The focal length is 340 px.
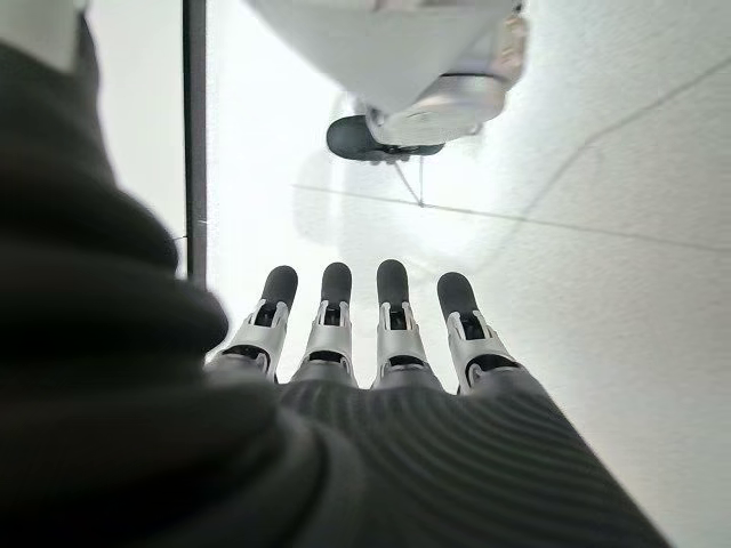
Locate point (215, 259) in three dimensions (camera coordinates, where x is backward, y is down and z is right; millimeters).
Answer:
(-617, -34, -220)

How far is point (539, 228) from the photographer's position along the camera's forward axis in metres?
0.522

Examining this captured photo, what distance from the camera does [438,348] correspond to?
614 mm

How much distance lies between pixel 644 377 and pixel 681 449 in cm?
15.6

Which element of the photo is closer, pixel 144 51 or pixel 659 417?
pixel 144 51

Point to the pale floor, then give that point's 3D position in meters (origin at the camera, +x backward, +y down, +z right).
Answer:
(639, 170), at (-0.470, -0.151, 0.422)

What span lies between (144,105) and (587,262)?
25.56 inches

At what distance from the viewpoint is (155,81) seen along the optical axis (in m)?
0.417

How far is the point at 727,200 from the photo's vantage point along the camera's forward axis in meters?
0.450

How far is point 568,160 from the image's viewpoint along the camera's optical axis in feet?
1.603

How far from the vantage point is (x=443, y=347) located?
610 millimetres

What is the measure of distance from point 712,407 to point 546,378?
251 millimetres

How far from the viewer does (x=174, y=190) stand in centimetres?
48.1

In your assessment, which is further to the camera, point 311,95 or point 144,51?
point 311,95

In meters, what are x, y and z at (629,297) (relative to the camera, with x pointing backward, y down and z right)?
(-0.517, 0.029, 0.447)

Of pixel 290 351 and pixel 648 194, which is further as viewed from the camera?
pixel 290 351

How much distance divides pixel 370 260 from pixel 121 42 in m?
0.436

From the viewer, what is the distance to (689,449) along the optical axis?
555 mm
